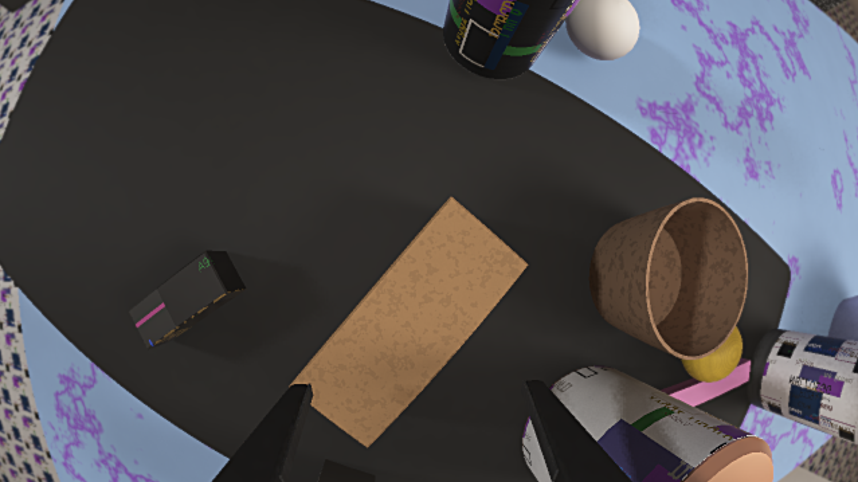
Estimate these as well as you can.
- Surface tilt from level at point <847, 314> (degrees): 76
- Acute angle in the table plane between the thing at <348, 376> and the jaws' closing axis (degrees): 49
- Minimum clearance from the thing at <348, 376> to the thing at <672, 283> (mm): 46
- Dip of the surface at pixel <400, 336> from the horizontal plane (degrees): 0
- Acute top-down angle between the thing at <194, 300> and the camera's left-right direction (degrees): 32
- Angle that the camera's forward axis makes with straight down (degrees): 6
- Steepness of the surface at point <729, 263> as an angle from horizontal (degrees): 87
